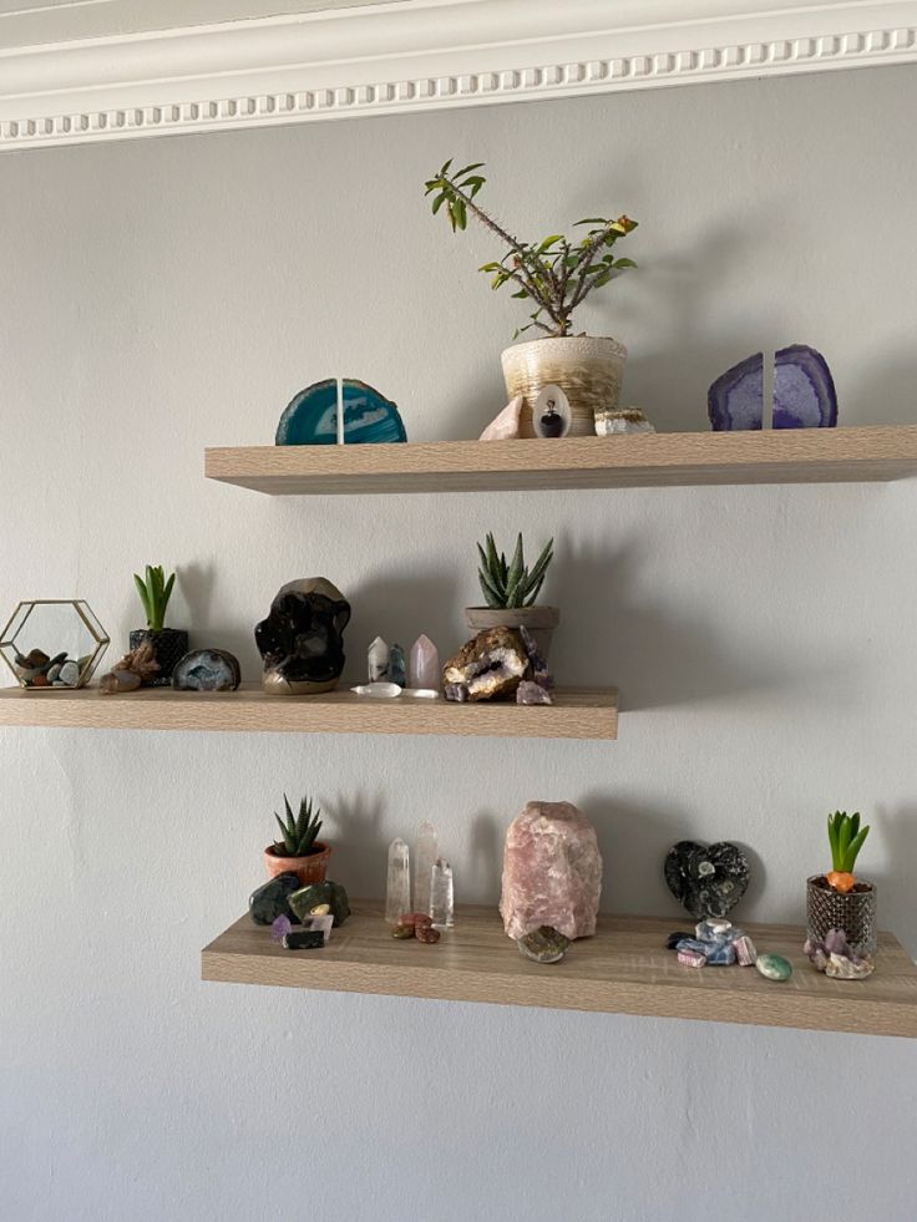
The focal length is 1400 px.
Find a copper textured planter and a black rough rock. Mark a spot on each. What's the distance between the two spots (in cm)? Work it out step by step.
Copper textured planter: pixel (842, 913), depth ≈ 155.4 cm
Black rough rock: pixel (305, 633), depth ≈ 165.9 cm
Offset across the image ≈ 68.4 cm
Depth offset = 165.9 - 155.4 = 10.5 cm
Straight-line distance = √(offset across the image² + depth offset²) = √(68.4² + 10.5²) = 69.2 cm
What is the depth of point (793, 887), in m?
1.669
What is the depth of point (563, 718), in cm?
152.9
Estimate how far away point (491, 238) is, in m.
1.729
